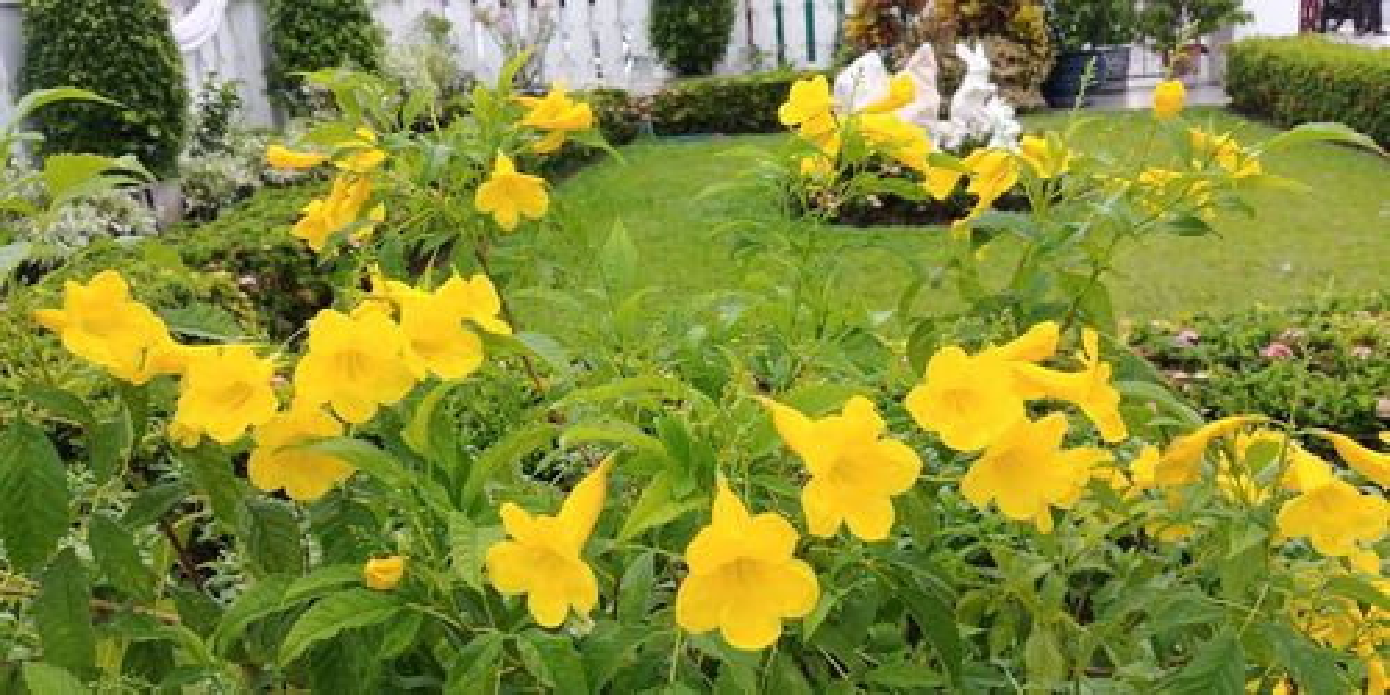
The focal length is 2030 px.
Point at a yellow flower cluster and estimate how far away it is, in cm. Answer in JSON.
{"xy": [321, 376], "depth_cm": 72.4}
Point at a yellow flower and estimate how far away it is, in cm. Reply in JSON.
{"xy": [551, 554], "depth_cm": 70.7}
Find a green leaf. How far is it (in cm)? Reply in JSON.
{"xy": [65, 615], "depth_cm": 78.6}
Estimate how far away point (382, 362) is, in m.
0.73
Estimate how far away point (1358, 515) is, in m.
0.75
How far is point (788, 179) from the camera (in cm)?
101.8
